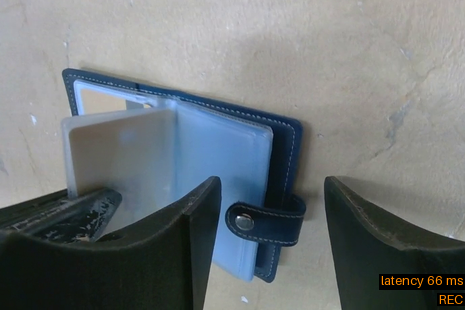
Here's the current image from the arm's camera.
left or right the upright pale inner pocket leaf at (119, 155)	Left
